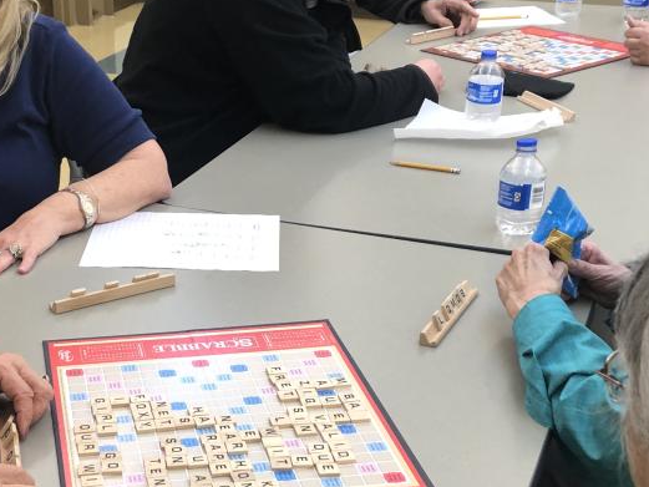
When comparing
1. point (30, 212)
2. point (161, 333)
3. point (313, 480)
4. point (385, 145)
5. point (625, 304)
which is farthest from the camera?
point (385, 145)

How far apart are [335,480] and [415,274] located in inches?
24.1

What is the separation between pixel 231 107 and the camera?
104 inches

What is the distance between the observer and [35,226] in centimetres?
182

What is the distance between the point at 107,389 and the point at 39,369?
0.11 m

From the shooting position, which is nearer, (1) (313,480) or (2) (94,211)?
(1) (313,480)

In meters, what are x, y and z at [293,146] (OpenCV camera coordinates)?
(-0.07, -0.21, 2.43)

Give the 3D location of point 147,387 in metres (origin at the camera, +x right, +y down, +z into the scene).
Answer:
(-0.22, 0.18, 1.39)

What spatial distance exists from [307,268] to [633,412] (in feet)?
3.36

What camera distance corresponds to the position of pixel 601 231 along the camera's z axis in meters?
2.01

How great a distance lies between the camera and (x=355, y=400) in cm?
139

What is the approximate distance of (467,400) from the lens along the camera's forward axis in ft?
4.70

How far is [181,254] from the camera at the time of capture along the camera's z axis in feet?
5.97

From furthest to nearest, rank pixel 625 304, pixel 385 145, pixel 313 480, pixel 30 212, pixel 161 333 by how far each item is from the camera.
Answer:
pixel 385 145 → pixel 30 212 → pixel 161 333 → pixel 313 480 → pixel 625 304

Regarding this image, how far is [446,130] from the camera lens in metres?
2.47

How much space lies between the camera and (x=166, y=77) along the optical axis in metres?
2.60

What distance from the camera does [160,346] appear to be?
1.50 m

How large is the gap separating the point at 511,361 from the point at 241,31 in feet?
3.79

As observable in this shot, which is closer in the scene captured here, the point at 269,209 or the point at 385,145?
the point at 269,209

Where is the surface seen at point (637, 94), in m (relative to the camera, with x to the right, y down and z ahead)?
(0.74, -0.35, 2.83)

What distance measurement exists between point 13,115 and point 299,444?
1.00 m

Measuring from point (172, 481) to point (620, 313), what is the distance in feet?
1.80
